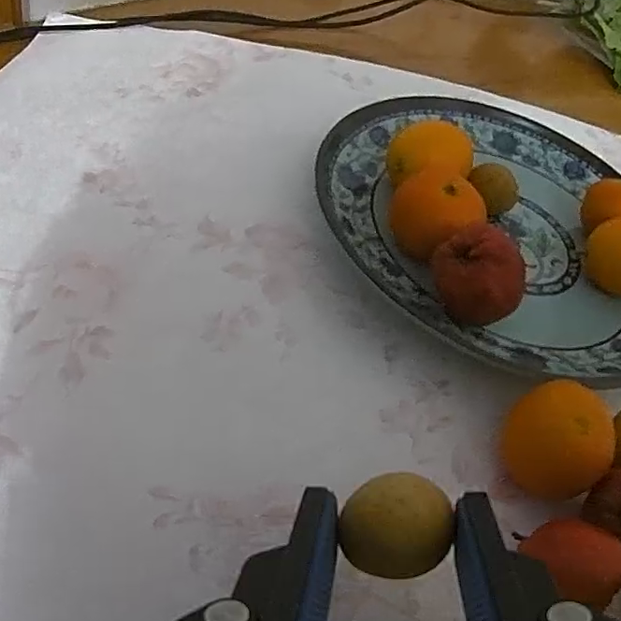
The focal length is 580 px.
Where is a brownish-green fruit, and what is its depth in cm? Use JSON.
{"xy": [397, 526], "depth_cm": 11.2}
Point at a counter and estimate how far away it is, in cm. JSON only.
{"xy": [40, 376], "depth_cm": 15.0}
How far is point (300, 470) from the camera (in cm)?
15.8
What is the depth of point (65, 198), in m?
0.193
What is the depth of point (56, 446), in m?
0.140
